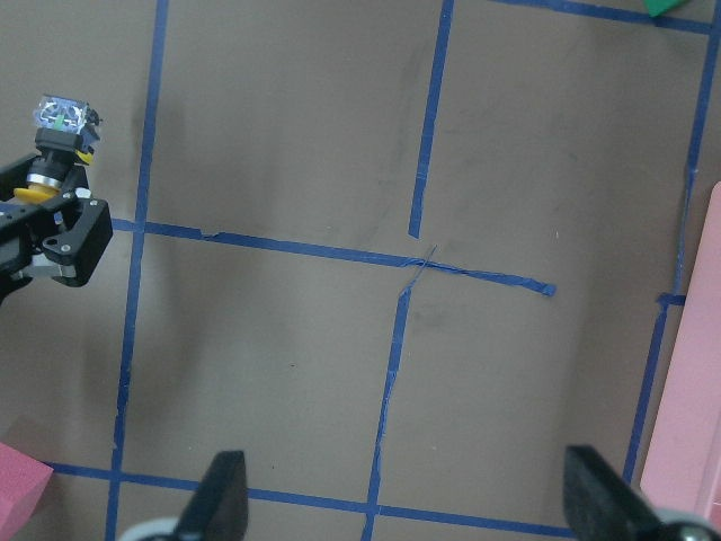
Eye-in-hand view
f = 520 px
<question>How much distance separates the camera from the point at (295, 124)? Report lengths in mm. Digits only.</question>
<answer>460</answer>
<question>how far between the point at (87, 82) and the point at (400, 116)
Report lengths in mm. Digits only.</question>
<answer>275</answer>
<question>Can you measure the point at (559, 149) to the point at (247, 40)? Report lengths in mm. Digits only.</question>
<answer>289</answer>
